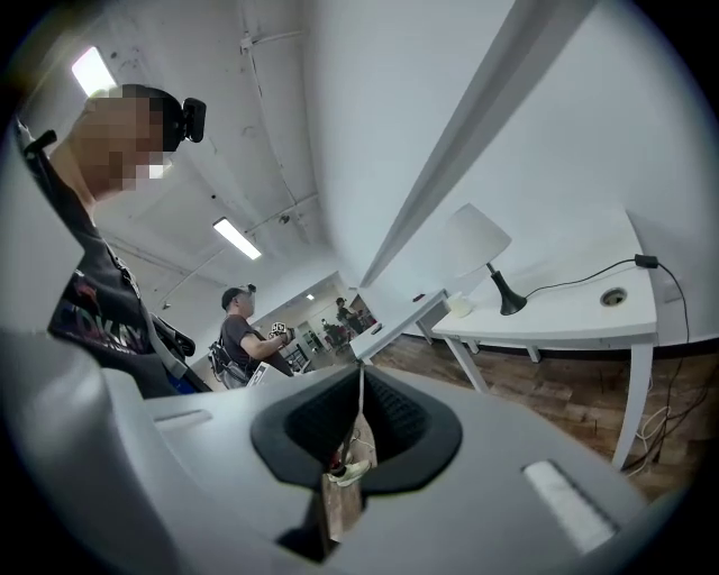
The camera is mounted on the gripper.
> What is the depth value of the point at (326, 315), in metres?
About 4.475 m.
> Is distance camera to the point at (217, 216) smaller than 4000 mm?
Yes.
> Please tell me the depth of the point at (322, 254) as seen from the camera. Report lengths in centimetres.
Somewhere near 395.6 cm.
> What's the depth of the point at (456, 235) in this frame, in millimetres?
The point at (456, 235) sits about 450 mm away.
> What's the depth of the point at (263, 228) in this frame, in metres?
Somewhere near 2.726 m.
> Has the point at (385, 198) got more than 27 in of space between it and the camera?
Yes.
